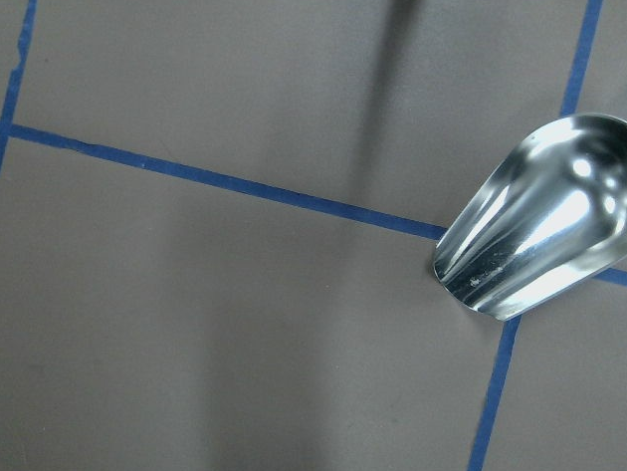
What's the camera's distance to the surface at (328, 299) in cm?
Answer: 33.6 centimeters
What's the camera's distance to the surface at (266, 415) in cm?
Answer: 34.0 centimeters
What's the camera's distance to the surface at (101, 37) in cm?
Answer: 34.7 centimeters
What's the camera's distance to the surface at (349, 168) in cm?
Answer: 33.4 centimeters
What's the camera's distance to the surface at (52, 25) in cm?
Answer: 35.0 centimeters
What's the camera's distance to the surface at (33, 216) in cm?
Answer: 35.2 centimeters
